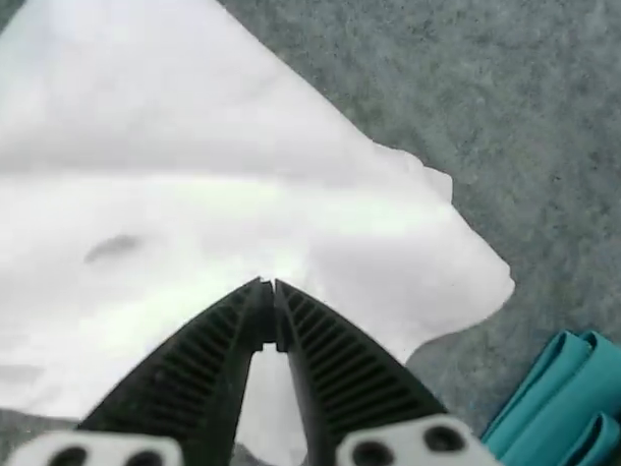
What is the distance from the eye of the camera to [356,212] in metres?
0.17

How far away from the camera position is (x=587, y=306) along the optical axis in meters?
0.20

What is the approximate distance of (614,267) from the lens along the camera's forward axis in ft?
0.65

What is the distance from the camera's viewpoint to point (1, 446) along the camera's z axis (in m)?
0.19

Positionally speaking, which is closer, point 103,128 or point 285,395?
point 103,128

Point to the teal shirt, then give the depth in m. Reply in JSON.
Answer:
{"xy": [567, 401], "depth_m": 0.199}

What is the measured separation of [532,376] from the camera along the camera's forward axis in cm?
20.1

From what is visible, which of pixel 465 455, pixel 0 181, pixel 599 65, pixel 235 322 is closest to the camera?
pixel 465 455

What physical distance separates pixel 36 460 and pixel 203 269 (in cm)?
10.5

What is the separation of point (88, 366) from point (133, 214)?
2.40 inches

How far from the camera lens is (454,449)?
77 mm

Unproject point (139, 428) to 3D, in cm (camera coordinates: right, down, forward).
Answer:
(-2.9, 3.4, 7.9)

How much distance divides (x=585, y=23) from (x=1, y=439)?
280mm

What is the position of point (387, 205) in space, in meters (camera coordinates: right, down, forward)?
(0.029, -0.011, 0.175)

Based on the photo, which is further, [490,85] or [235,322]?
[490,85]

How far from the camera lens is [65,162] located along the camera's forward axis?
0.16 m

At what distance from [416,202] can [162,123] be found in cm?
9.7

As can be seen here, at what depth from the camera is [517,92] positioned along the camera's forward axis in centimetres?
17.4

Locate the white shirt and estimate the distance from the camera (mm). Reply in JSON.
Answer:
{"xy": [176, 187], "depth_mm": 167}
